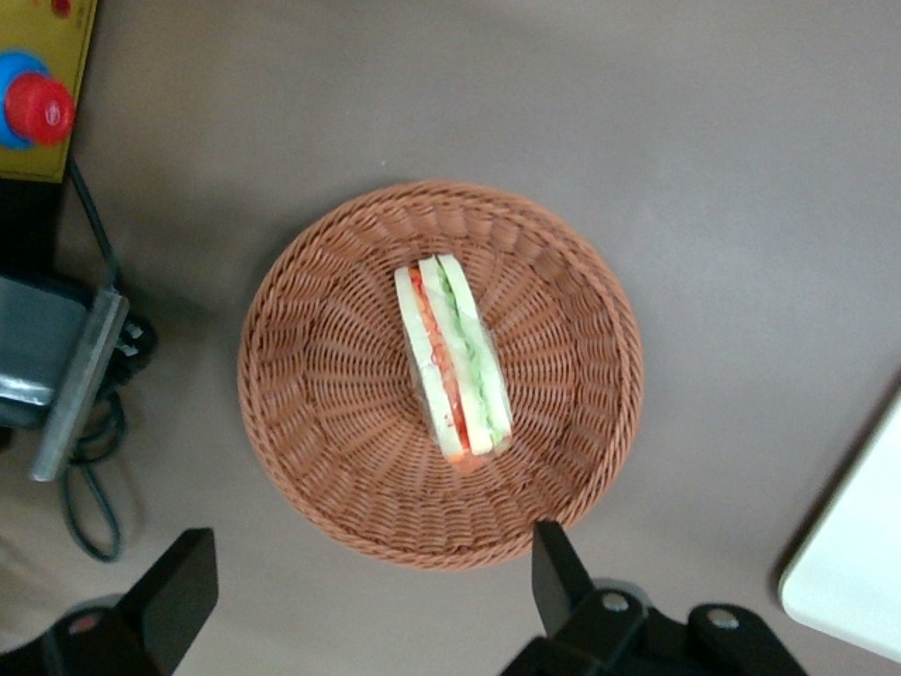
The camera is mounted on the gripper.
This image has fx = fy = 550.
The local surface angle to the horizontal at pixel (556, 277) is 64 degrees.
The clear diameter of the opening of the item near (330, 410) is 274 mm.
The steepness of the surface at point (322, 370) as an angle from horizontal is 7 degrees.
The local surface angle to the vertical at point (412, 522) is 29 degrees.
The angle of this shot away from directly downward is 12 degrees.
